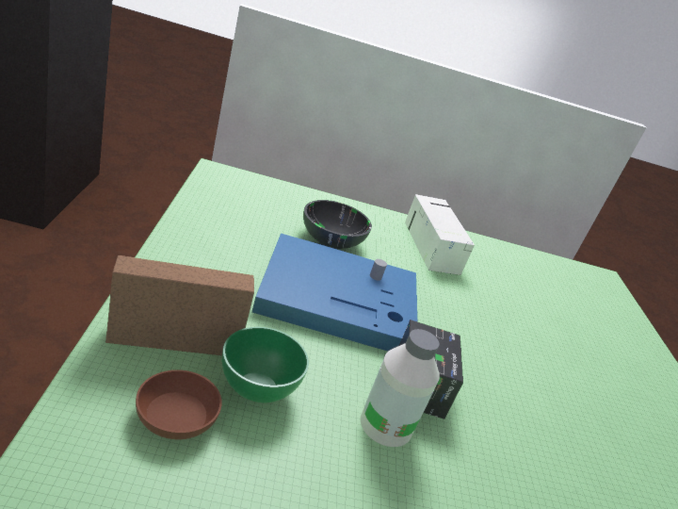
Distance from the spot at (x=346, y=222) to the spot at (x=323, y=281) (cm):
19.6
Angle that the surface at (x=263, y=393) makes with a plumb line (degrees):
10
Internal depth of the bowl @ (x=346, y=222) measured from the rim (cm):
4.0
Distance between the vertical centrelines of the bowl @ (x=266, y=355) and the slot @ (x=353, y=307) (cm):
18.1
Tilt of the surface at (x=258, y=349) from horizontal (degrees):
62
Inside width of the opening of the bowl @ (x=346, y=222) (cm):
10.1
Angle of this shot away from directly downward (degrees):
60
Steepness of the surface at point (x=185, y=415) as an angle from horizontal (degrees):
0
